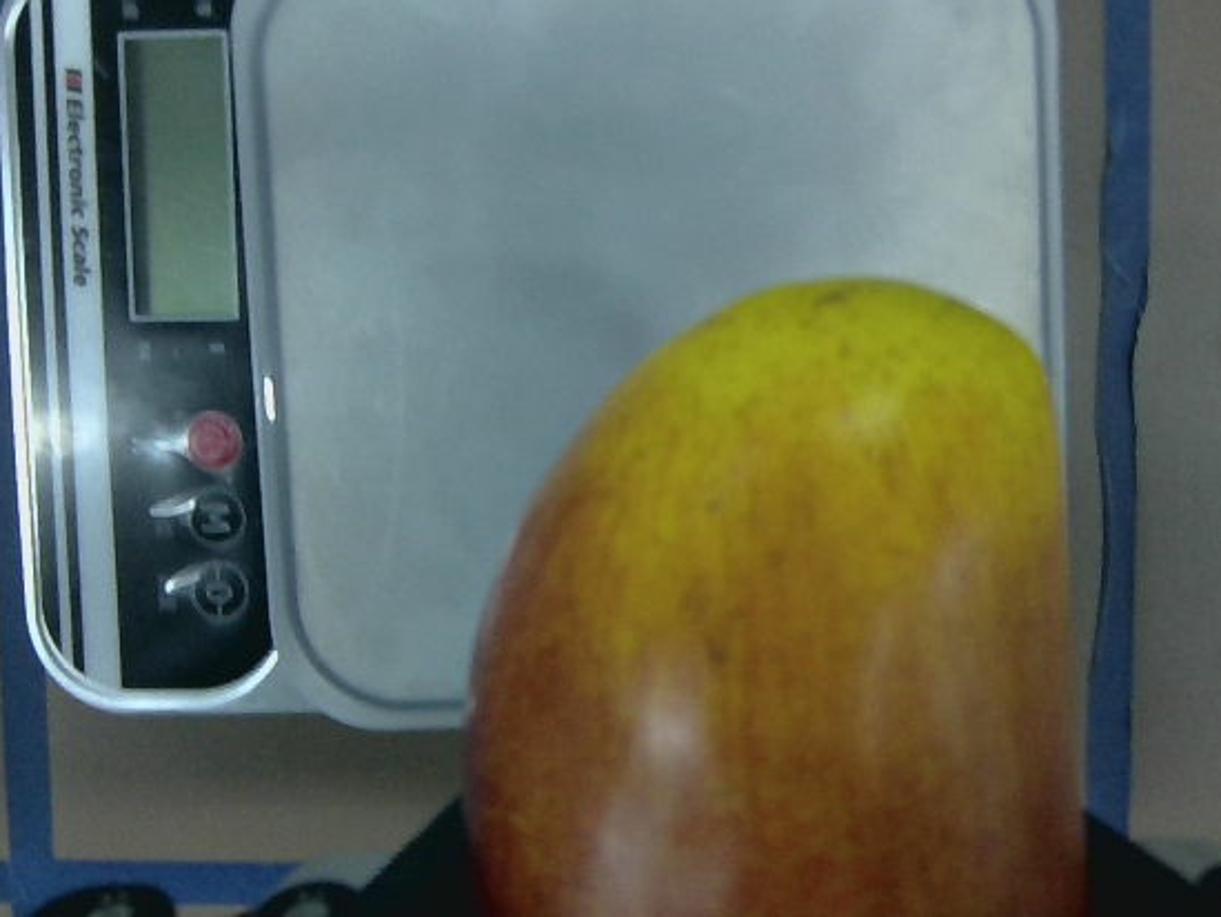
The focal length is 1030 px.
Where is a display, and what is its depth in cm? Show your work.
Pixel: (172, 172)
Edge pixels: (172, 29), (185, 320)
Size in pixels = sqrt((185 - 172)^2 + (320 - 29)^2) = 291 px
True size: about 5.5 cm
Depth = focal length * true size / size in pixels = 1030 * 5.5 / 291 = 19.5 cm
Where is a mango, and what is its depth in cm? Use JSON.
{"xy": [795, 627], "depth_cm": 10.2}
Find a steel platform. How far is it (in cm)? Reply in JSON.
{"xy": [607, 205], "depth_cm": 18.1}
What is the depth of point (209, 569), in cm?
19.9
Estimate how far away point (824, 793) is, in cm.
9.8
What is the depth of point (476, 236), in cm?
18.1
